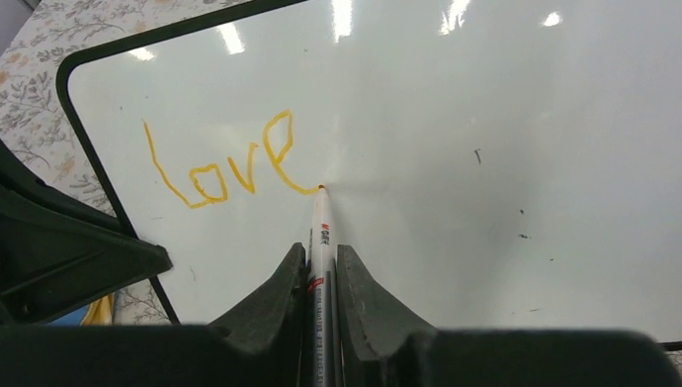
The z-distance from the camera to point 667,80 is 18 centimetres.
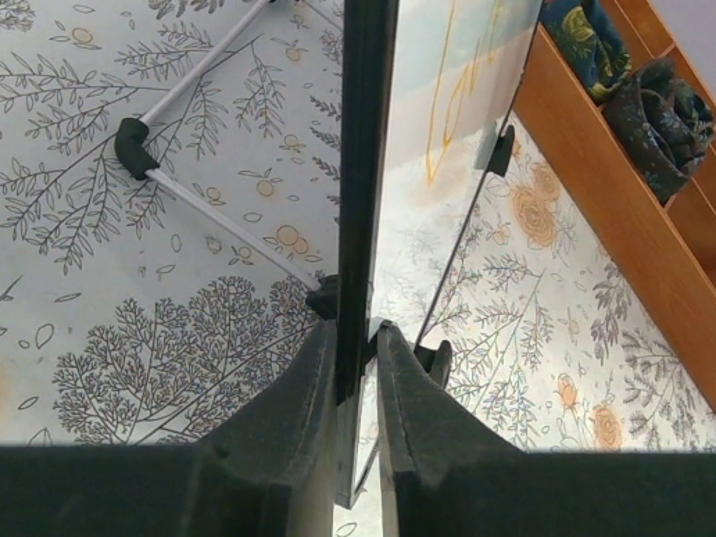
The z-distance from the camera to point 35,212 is 21 centimetres.
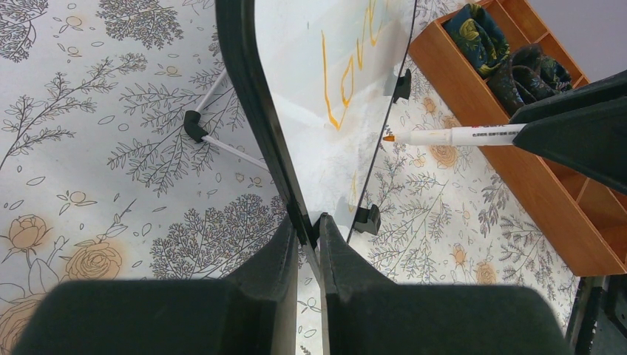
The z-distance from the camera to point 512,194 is 38 centimetres.
